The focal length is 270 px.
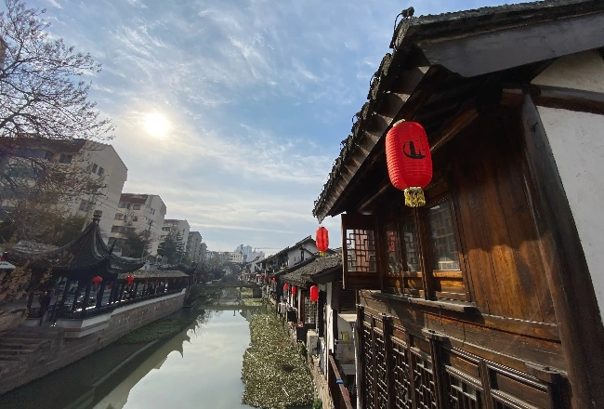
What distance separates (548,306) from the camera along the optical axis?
7.14 ft

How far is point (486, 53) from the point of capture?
6.93 feet

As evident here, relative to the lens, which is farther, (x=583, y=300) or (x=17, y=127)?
(x=17, y=127)

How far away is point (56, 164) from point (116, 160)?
3621 cm

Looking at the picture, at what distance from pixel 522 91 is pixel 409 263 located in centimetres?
326

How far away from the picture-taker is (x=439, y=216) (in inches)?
157

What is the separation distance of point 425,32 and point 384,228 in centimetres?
444

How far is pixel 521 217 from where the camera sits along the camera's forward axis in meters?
2.47

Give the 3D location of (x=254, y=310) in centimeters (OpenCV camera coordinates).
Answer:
(-717, 1580, 4025)

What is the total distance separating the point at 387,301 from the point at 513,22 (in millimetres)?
4553

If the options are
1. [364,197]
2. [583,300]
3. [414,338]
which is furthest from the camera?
[364,197]

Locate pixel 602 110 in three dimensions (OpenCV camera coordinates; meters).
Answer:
(2.96, -0.93, 2.64)

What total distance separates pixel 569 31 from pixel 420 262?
3135mm

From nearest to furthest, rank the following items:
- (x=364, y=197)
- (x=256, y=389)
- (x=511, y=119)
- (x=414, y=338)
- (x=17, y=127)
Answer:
(x=511, y=119) → (x=414, y=338) → (x=364, y=197) → (x=17, y=127) → (x=256, y=389)

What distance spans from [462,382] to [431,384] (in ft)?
2.32

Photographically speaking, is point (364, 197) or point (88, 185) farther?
point (88, 185)

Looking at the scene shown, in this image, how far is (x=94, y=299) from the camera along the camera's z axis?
2136 cm

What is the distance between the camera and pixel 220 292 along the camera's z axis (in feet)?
212

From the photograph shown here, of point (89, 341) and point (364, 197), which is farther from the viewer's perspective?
point (89, 341)

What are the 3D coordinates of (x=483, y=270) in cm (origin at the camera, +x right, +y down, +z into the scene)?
(199, 73, 294)

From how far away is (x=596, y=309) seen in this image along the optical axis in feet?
6.35

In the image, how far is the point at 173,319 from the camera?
32469 mm

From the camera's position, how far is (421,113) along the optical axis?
285 centimetres
